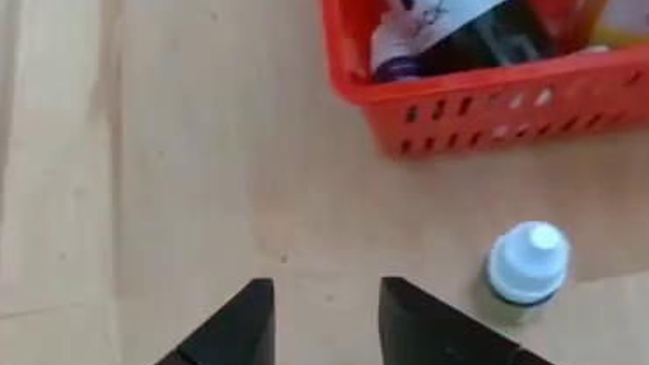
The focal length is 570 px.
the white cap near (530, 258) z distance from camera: 5 inches
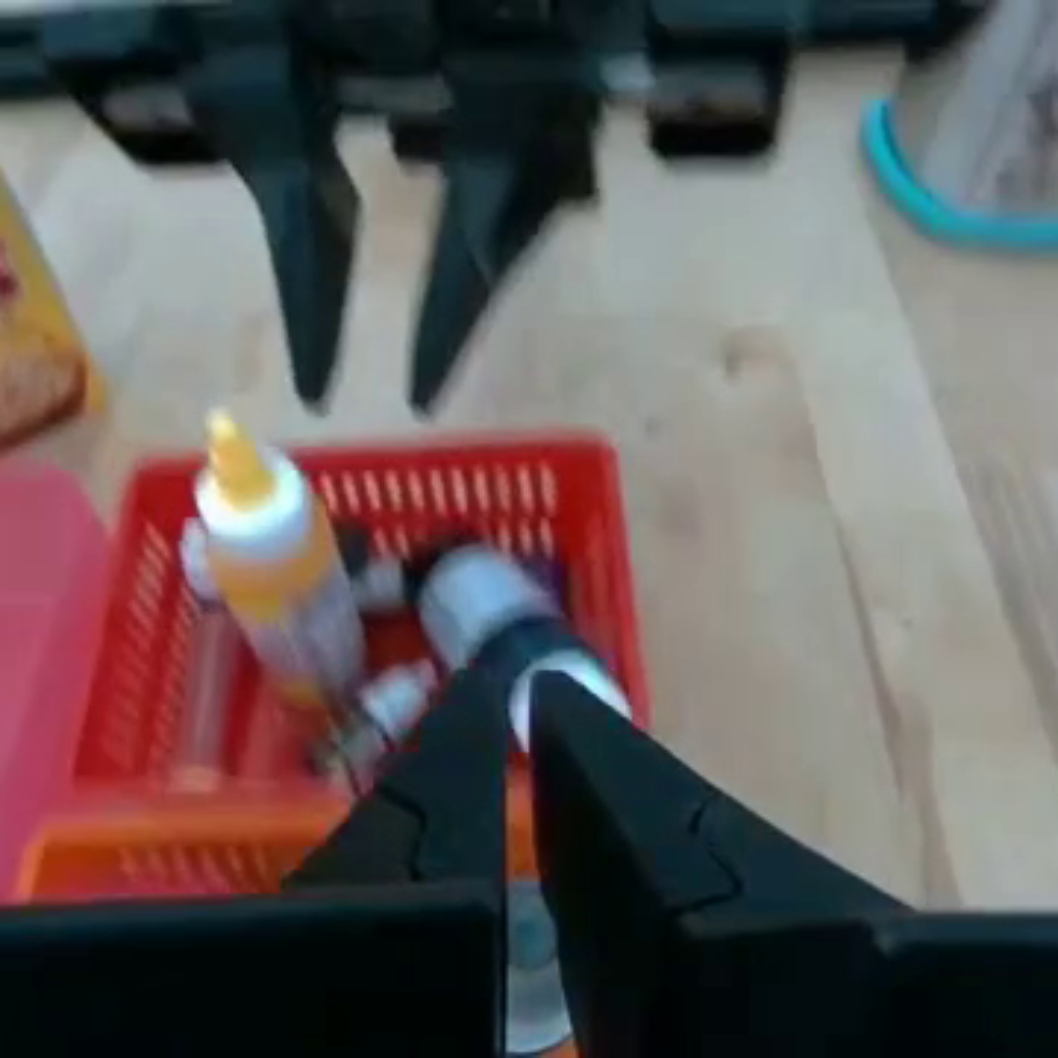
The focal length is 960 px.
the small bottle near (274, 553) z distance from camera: 9 inches
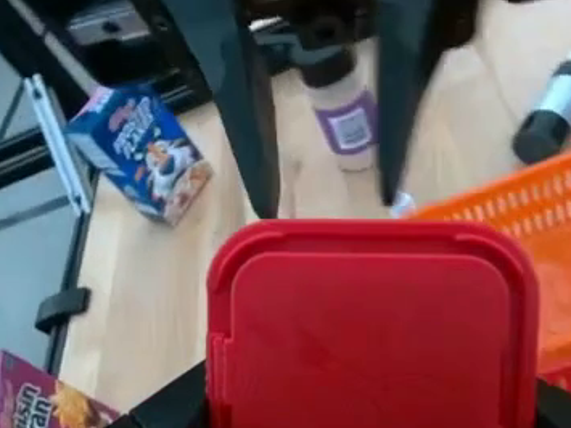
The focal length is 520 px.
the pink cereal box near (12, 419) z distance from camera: 12 inches
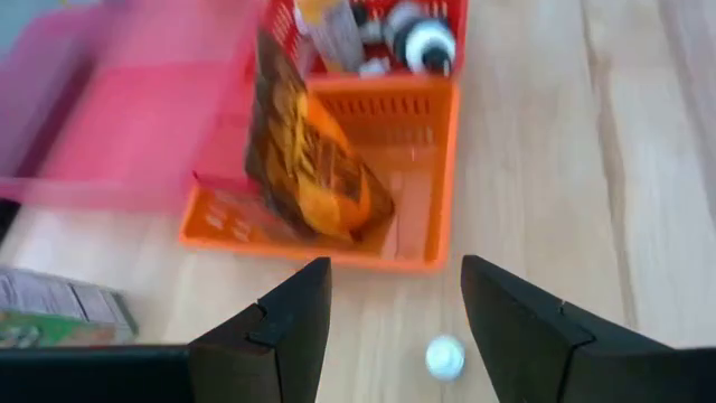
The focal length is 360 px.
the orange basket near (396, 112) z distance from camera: 9 inches
